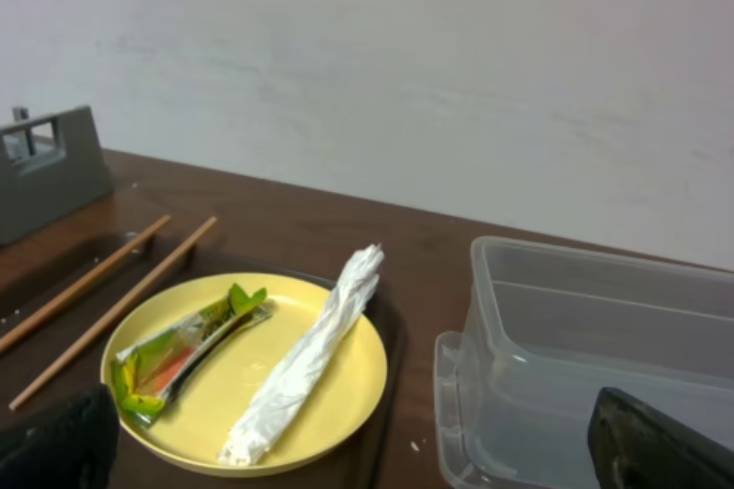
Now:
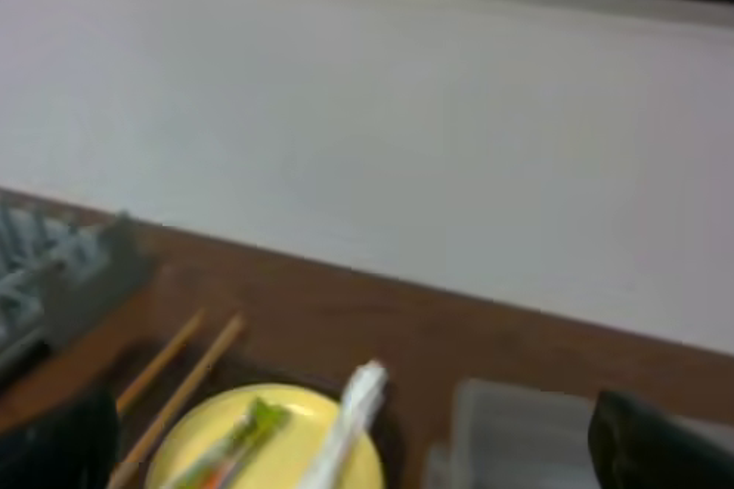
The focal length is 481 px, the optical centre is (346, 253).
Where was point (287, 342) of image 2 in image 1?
[268, 245]
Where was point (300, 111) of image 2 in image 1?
[282, 8]
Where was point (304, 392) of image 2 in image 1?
[291, 280]
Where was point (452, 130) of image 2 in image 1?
[445, 22]
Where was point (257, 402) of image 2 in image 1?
[236, 289]
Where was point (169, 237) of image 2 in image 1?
[135, 160]
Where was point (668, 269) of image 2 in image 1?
[670, 173]
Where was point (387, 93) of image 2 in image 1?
out of view
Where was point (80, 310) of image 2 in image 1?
[30, 206]
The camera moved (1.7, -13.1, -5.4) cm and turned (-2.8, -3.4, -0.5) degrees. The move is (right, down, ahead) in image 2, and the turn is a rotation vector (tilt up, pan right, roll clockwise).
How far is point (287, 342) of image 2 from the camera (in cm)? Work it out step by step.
In image 1: (268, 245)
Lens distortion: small
Corrected for the turn = (268, 245) rotated by (2.8, 3.4, 0.5) degrees = (297, 221)
Parallax in y = 221 - 342 = -121 px
Pixels from centre = 221 - 253 = -32 px
Depth = (focal length * move down - pixels from centre * move ahead) / parallax = (481 * (-13.1) - (-32) * (-5.4)) / (-121) = (-6301.1 - 172.8) / (-121) = -6473.9 / (-121) = 53.5 cm
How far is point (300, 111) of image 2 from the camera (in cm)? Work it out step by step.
In image 1: (282, 8)
Lens distortion: small
Corrected for the turn = (282, 8) rotated by (2.8, 3.4, 0.5) degrees = (312, -21)
Parallax in y = -21 - 111 = -132 px
Pixels from centre = -21 - 253 = -274 px
Depth = (focal length * move down - pixels from centre * move ahead) / parallax = (481 * (-13.1) - (-274) * (-5.4)) / (-132) = (-6301.1 - 1479.6) / (-132) = -7780.7 / (-132) = 58.9 cm
